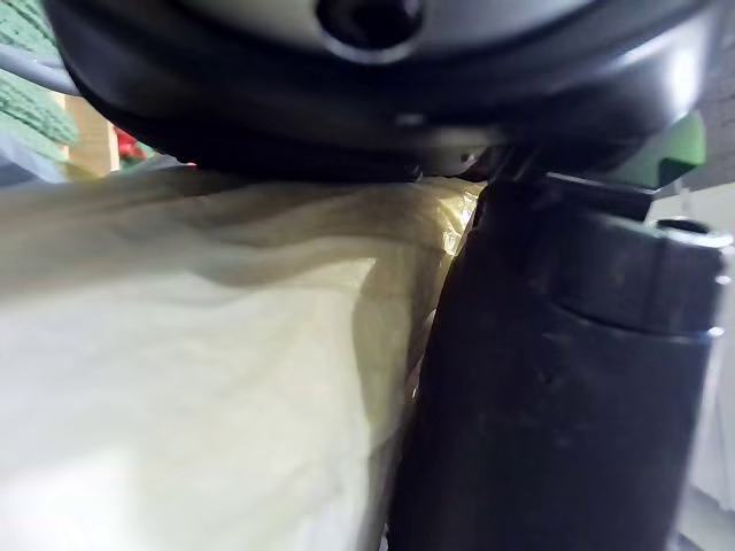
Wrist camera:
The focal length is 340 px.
Looking at this photo, what's the depth of the pale leaves near column 196, row 380?
(a) 3.9 inches
(b) 7.8 inches
(c) 15.6 inches
(d) 2.0 inches
d
Say how far the spot at column 165, row 223 is from the pale leaves near column 196, row 380.
(a) 1.2 inches
(b) 2.0 inches
(c) 3.6 inches
a
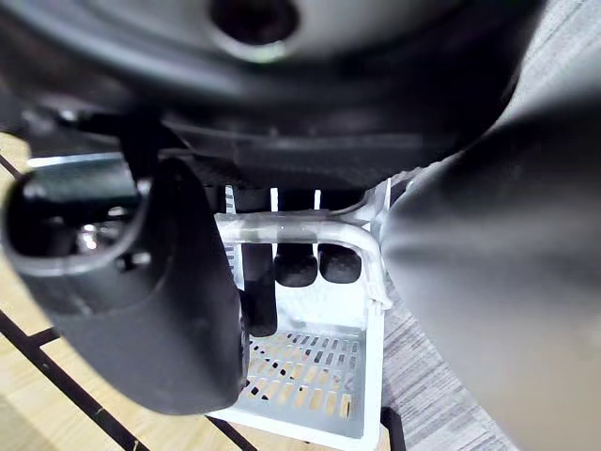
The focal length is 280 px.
Looking at this photo, what's the depth of the spot at column 160, row 151?
(a) 6.5 inches
(b) 11.9 inches
(c) 3.6 inches
(d) 2.0 inches
d
Say how far the spot at column 235, row 329 is from the spot at column 160, row 151.
(a) 2.6 inches
(b) 1.9 inches
b
